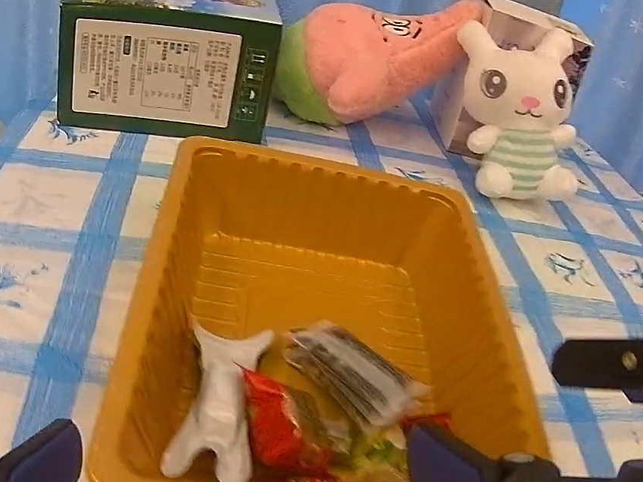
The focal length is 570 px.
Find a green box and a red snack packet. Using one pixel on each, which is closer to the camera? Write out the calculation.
Green box: pixel (160, 48), depth ≈ 48.0 cm
Red snack packet: pixel (288, 438), depth ≈ 26.5 cm
Compare the depths: 26.5 < 48.0
Answer: red snack packet
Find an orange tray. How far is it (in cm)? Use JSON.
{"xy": [262, 238], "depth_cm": 42.5}
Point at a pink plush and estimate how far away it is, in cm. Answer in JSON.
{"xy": [347, 62], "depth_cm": 54.5}
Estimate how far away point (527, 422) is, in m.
0.259
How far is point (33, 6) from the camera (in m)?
0.870
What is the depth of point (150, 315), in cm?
27.2
